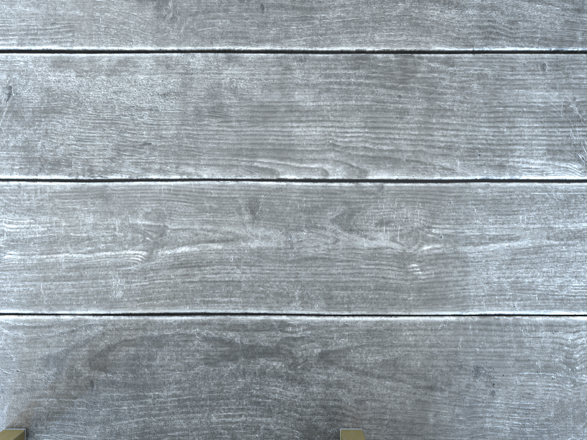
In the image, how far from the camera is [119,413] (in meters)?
0.84

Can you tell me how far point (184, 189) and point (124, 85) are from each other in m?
0.16

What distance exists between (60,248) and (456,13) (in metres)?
0.61

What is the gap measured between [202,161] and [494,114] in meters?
0.39

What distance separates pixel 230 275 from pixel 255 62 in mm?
284

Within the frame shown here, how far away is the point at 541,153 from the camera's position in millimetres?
839

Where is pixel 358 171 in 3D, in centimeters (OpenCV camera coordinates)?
(9, -6, 84)

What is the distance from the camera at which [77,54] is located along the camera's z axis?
0.83 m

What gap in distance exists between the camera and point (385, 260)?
84 centimetres

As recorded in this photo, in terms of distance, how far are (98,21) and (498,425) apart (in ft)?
2.43

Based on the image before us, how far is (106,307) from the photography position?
0.84 metres

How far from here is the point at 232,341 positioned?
84 centimetres

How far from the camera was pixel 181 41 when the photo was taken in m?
0.83

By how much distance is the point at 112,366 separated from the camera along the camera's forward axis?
84 centimetres

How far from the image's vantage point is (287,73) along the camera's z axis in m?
0.84

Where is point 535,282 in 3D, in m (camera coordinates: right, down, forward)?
(0.31, 0.08, 0.84)

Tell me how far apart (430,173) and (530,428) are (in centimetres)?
34

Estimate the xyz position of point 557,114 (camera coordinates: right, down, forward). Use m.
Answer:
(0.35, -0.14, 0.84)
